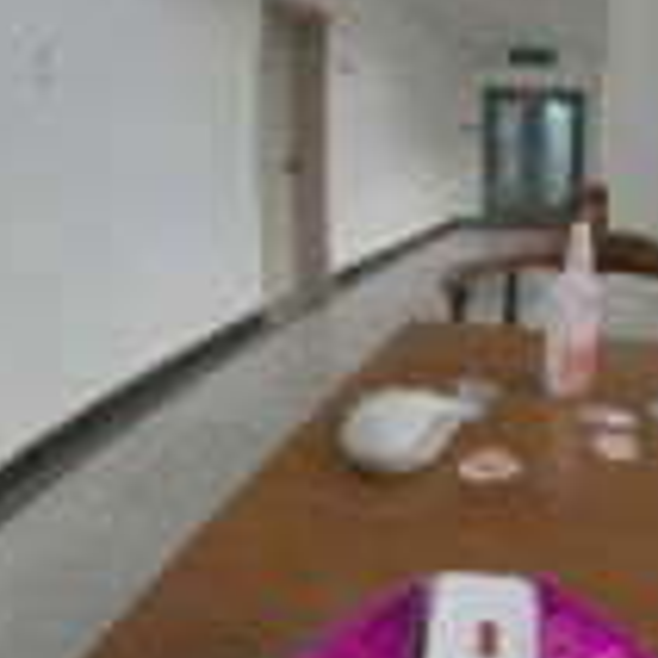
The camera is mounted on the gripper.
Tell me if the point at column 288, row 592 is nearer to the camera than 0.13m. Format: JSON

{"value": false}

Tell me if the point at column 630, row 34 is nearer to the camera than 0.6m. Format: JSON

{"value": false}

Tell me if the point at column 40, row 263 is nearer to the camera than 2.8m. Format: JSON

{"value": true}

Tell me if the point at column 294, row 642 is nearer to the camera than 0.6m. Format: JSON

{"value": true}

Tell me if the point at column 425, row 481 is nearer to the camera than 0.24m. Format: JSON

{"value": false}

Tell me if the point at column 257, row 214 is nearer to the camera than 6m. Format: JSON

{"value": true}

How much distance separates the camera from the point at column 46, row 592? Give it in metres. Format: JSON

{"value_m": 1.20}

